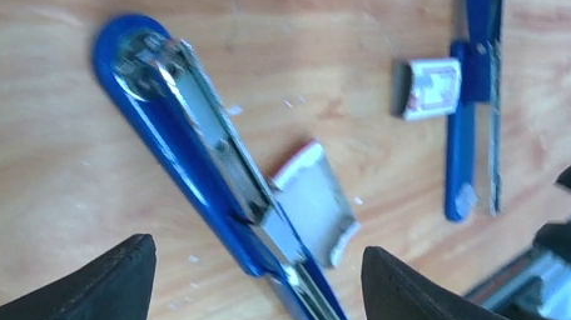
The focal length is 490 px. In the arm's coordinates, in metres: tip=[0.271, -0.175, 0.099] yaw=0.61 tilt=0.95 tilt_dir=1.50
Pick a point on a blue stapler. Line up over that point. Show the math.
Blue stapler: pixel (148, 71)
Spot straight below the gripper: (120, 198)
Offset right in the picture ≈ 0.005 m
Offset up in the picture ≈ 0.055 m
Picture right, in the arm's axes = (cos(yaw), sin(yaw)) = (cos(0.61), sin(0.61)) = (0.820, 0.573)
Picture up, in the arm's axes = (-sin(yaw), cos(yaw)) = (-0.573, 0.820)
Move = offset right × picture right + offset up × picture up = 0.005 × (0.820, 0.573) + 0.055 × (-0.573, 0.820) = (-0.027, 0.048) m
New position = tip + move = (0.271, -0.175) + (-0.027, 0.048) = (0.244, -0.127) m
Length of the move = √((-0.027)² + 0.048²) = 0.055 m
Already lined up (within 0.02 m)? 0.055 ≥ 0.02, so no
